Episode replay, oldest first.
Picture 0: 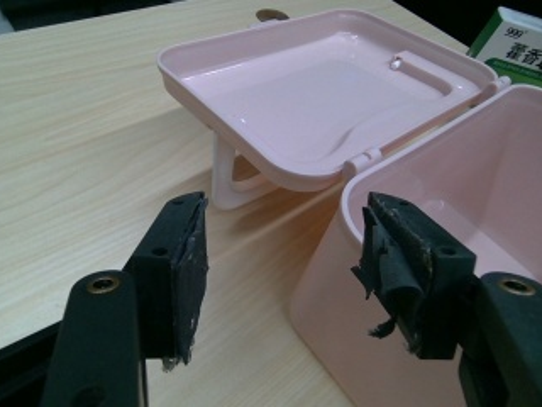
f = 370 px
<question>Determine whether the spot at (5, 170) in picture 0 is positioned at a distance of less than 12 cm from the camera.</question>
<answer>no</answer>
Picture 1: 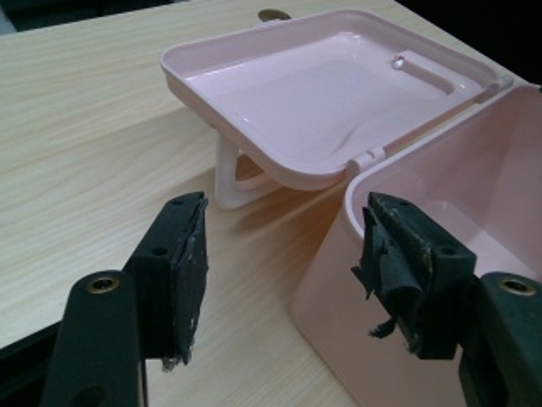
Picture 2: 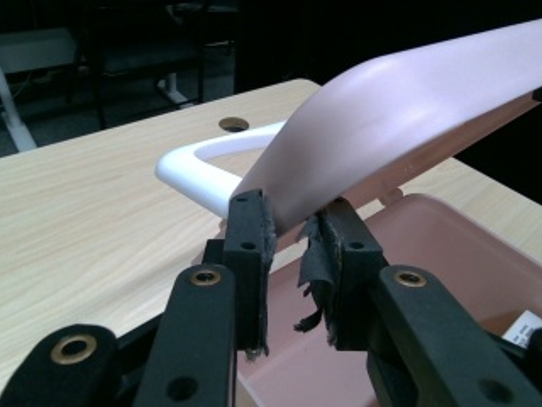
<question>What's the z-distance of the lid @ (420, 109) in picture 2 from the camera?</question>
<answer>I'd estimate 8 cm.</answer>
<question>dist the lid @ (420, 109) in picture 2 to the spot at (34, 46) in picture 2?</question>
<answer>It comes to 173 cm.</answer>
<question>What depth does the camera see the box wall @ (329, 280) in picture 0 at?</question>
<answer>Maybe 20 cm.</answer>
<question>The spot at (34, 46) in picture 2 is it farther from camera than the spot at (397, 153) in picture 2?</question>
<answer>yes</answer>
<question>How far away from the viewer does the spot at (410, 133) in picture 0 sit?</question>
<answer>The depth is 23 cm.</answer>
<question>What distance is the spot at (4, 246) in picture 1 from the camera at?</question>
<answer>Maybe 25 cm.</answer>
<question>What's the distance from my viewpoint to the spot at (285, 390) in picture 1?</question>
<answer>Somewhere near 23 cm.</answer>
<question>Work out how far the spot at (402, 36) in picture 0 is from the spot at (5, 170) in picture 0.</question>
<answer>Straight line: 35 cm.</answer>
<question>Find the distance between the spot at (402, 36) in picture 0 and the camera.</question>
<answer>32 cm or so.</answer>
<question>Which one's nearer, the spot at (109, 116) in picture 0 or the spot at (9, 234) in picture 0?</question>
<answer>It looks like the spot at (9, 234) in picture 0 is nearer.</answer>
